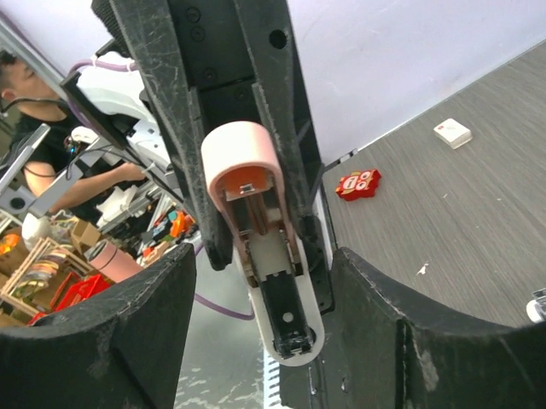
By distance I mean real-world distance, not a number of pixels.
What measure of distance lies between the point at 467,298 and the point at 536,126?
26.8 centimetres

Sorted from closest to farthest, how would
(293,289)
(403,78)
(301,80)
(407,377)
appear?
(407,377) < (293,289) < (301,80) < (403,78)

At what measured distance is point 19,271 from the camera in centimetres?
318.8

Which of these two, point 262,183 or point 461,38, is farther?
point 461,38

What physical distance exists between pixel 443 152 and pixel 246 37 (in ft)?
1.636

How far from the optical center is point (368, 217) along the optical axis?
0.568 m

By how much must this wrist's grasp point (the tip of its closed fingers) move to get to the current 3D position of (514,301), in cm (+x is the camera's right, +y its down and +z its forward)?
(23.9, 7.5, 20.8)

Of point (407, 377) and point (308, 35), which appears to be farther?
point (308, 35)

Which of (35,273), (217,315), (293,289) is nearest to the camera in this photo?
(293,289)

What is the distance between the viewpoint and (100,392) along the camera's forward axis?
0.064 metres

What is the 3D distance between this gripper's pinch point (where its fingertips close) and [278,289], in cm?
1.5

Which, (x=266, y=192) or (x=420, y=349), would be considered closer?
(x=420, y=349)

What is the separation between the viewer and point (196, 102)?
0.137 metres

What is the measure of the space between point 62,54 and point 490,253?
0.744 m

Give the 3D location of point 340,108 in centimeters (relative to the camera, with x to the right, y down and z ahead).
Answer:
(13.6, -19.2, 74.1)

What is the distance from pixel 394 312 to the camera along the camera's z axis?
7.9cm

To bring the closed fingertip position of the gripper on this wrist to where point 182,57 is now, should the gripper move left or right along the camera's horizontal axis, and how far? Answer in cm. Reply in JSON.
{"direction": "left", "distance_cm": 3.2}

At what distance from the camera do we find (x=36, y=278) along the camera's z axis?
10.329 feet

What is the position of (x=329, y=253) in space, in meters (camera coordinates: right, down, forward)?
(0.087, 0.075, 0.567)

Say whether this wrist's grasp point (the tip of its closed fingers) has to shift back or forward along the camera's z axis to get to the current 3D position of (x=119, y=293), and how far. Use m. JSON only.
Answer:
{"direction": "back", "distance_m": 0.058}

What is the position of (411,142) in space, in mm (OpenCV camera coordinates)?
(236, -105, 629)

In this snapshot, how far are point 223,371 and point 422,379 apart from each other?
51.9 cm

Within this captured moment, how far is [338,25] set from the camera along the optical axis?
0.650 meters

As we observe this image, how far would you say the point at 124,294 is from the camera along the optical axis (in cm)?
9.1

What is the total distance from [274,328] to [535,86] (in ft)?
1.934

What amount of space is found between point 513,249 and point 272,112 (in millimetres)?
376

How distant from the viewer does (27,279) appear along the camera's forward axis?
3.109 metres
